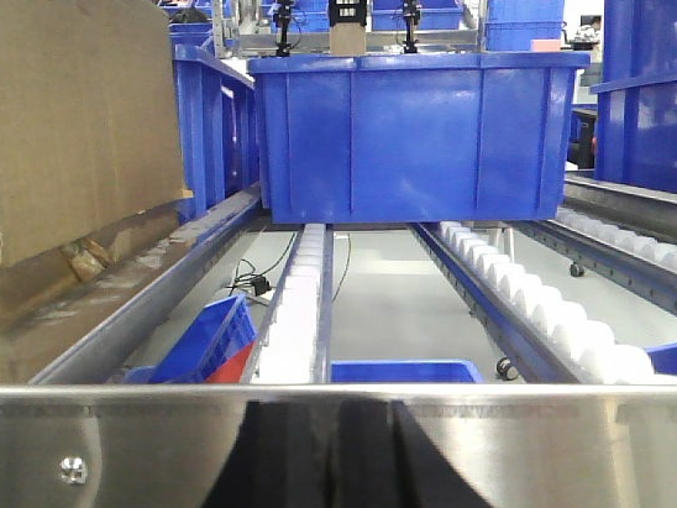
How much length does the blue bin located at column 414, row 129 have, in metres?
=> 0.334 metres or so.
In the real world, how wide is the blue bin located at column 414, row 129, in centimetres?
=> Around 17.7 centimetres, I'd say.
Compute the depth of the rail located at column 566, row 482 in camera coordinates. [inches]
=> About 6.5 inches from the camera.
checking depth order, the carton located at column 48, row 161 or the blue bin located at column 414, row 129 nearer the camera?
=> The carton, it seems.
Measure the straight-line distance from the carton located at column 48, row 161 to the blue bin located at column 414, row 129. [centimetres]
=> 43.9 centimetres
